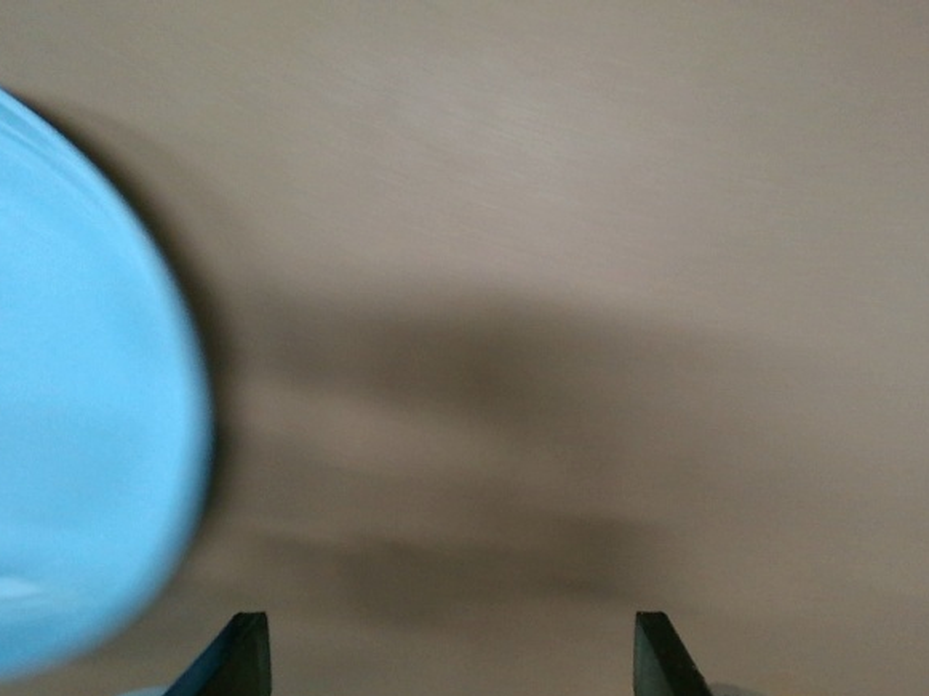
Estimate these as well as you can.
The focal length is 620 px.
- Is moving up or moving down in the wrist cam view what aims the gripper at the blue plate at (56, 450)?
- up
- Estimate depth: the blue plate at (56, 450).
- approx. 20.3 centimetres
- Give me the side offset to the blue plate at (56, 450), measured from the fingertips.
- left 13.4 centimetres
